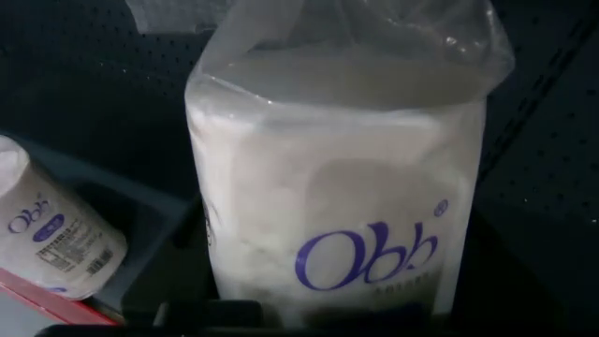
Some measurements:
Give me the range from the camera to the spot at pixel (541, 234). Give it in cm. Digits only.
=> 35.4
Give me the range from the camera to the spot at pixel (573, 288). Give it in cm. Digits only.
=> 31.8
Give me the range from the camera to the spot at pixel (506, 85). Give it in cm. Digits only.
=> 29.6
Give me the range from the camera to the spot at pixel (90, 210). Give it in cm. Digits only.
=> 29.3
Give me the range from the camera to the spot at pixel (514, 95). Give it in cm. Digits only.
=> 29.9
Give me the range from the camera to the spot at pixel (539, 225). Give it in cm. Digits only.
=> 36.1
